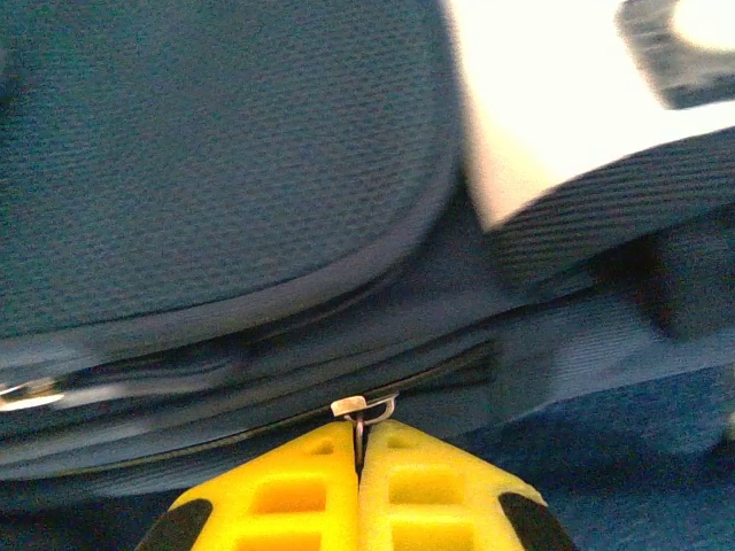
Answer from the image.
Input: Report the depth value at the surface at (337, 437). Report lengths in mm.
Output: 82 mm
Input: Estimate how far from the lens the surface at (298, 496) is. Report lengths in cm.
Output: 7.3 cm
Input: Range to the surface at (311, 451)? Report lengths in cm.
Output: 7.7 cm
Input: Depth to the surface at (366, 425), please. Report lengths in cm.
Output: 8.7 cm
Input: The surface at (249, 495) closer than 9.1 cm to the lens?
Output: yes
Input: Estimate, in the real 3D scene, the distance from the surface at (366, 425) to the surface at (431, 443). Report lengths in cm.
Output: 1.4 cm
